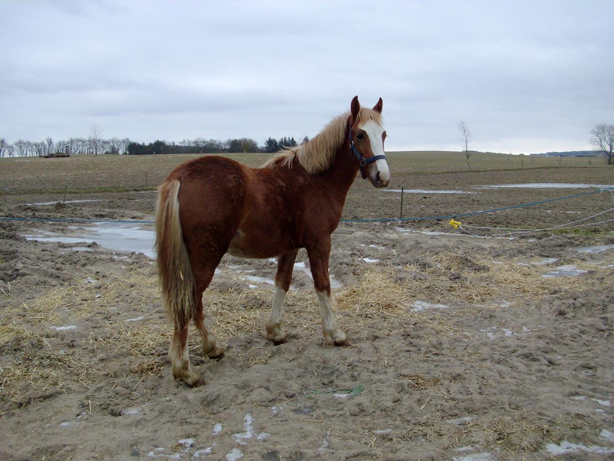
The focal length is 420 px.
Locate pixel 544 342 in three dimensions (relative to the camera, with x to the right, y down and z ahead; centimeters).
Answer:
(230, 108, 406)

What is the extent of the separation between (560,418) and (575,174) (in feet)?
115

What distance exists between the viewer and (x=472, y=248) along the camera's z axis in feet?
26.0

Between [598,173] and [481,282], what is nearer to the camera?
[481,282]

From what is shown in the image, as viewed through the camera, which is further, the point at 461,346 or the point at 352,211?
the point at 352,211

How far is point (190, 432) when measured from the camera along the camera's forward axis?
2.75 metres

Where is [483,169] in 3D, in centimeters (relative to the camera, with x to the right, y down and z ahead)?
(1765, -613, 4209)

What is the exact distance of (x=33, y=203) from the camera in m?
15.6

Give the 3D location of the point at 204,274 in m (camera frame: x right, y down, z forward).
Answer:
(-0.84, 0.36, 3.43)

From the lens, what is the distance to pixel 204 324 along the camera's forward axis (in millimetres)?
3742

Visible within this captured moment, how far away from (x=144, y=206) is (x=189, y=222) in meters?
12.5

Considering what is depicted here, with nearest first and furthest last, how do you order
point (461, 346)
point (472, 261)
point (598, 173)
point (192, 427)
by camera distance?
point (192, 427), point (461, 346), point (472, 261), point (598, 173)

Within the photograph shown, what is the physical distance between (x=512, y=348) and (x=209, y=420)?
282 cm

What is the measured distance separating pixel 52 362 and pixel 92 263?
11.2 feet

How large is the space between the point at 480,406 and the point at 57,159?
6078 centimetres

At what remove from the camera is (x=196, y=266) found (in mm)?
3398

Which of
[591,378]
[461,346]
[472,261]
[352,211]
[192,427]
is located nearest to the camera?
[192,427]

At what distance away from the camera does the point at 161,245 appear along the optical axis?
326cm

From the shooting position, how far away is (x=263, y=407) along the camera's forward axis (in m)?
3.08

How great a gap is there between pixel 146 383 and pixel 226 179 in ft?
5.85

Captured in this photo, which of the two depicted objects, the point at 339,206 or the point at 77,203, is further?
the point at 77,203

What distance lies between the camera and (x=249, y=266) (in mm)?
7137

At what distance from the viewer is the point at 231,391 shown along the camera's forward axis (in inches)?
128
